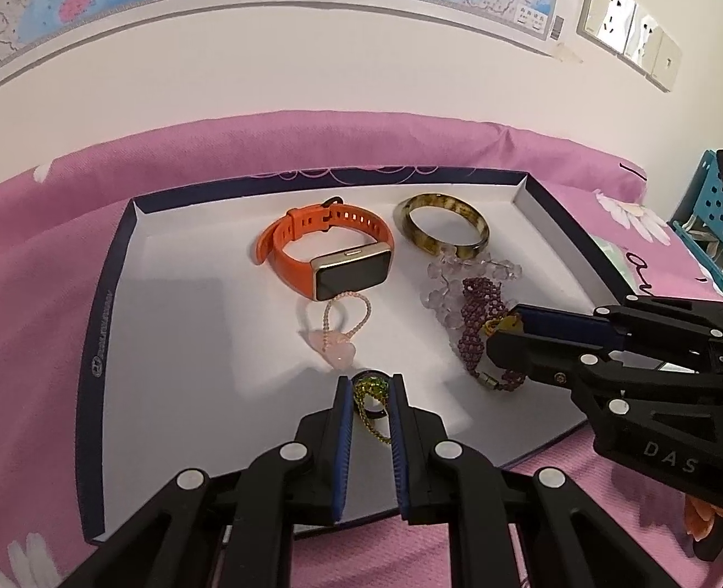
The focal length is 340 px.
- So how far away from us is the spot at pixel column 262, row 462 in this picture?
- approximately 7.2 centimeters
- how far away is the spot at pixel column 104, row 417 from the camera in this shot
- approximately 10.0 centimeters
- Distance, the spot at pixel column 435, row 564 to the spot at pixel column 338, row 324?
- approximately 11.6 centimeters
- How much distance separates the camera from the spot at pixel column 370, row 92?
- approximately 24.9 centimeters
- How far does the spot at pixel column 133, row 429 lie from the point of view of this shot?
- approximately 11.1 centimeters
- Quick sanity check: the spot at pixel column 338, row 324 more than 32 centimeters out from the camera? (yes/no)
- no
